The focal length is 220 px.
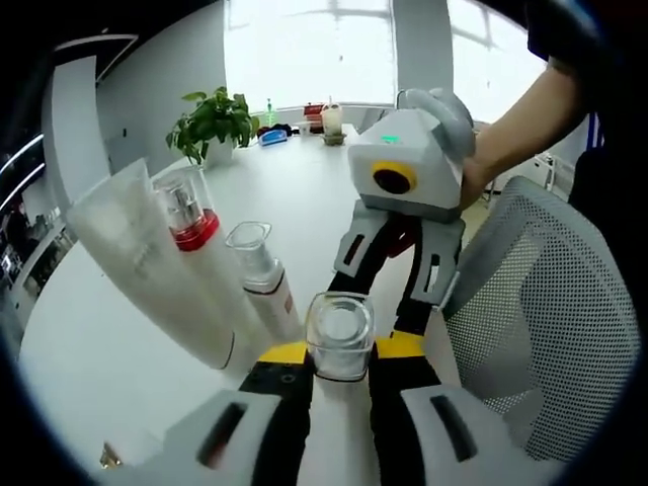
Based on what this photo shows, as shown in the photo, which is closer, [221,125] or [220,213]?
[220,213]

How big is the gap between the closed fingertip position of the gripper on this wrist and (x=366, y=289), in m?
0.06

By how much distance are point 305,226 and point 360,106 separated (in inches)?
83.49

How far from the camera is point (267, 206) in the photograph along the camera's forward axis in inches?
16.70

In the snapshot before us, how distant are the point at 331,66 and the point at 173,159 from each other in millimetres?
2176

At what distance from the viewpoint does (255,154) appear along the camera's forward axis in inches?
32.70

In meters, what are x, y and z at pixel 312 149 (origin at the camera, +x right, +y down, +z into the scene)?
(-0.066, -0.376, 0.805)

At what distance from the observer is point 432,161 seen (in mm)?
96

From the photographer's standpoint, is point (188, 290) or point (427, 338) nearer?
point (188, 290)

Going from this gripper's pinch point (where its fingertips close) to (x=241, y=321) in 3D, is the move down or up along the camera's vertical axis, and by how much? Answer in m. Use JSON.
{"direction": "down", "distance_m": 0.023}

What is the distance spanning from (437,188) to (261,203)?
0.39 metres

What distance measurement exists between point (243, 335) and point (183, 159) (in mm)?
1374

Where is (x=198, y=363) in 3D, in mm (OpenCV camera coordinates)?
(-136, 127, 167)

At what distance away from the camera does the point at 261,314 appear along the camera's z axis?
161mm

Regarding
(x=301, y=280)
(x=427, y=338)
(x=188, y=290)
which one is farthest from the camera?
(x=301, y=280)

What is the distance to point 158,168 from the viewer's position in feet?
6.80

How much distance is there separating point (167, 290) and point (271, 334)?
11.9cm

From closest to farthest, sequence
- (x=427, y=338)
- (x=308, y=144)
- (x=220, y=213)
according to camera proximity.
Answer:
(x=427, y=338), (x=220, y=213), (x=308, y=144)

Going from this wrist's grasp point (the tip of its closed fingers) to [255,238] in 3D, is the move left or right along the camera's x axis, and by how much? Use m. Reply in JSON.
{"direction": "left", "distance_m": 0.044}

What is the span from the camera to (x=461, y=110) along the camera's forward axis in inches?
3.46

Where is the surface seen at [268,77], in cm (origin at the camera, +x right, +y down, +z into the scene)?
(-63.1, -174.1, 169.6)

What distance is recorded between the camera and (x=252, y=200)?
45.1 centimetres

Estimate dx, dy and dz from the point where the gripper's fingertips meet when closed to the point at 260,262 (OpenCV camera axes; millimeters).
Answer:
(-41, -38, 8)

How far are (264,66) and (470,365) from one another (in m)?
2.59

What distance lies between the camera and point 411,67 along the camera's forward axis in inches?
60.52

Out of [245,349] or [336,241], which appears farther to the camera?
[336,241]

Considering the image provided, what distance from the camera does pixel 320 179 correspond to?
52.5 cm
